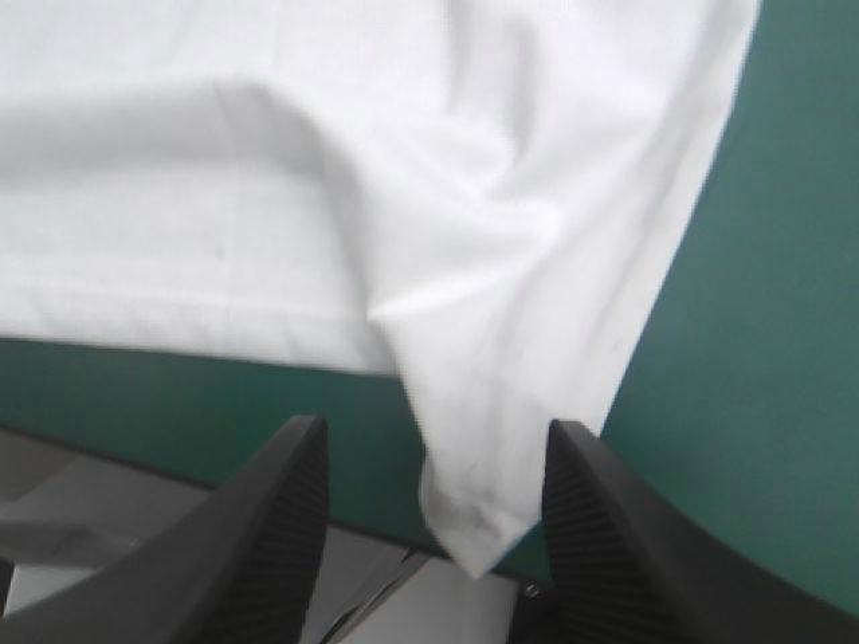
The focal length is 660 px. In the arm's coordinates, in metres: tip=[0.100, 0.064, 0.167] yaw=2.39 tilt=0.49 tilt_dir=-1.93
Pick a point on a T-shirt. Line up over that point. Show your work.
T-shirt: pixel (404, 201)
Going straight down, the gripper lands at: (483, 423)
Error right in the picture ≈ -0.026 m
Error up in the picture ≈ 0.067 m
Picture right, in the arm's axes = (cos(yaw), sin(yaw)) = (cos(2.39), sin(2.39)) = (-0.731, 0.683)
Picture up, in the arm's axes = (-sin(yaw), cos(yaw)) = (-0.683, -0.731)
Move = error right * picture right + error up * picture up = -0.026 * (-0.731, 0.683) + 0.067 * (-0.683, -0.731) = (-0.027, -0.067) m
Goal = tip + move = (0.100, 0.064) + (-0.027, -0.067) = (0.073, -0.003) m
Length of the move = sqrt((-0.027)^2 + (-0.067)^2) = 0.072 m
Lined up before the move (within 0.02 m)? 0.072 >= 0.02, so no
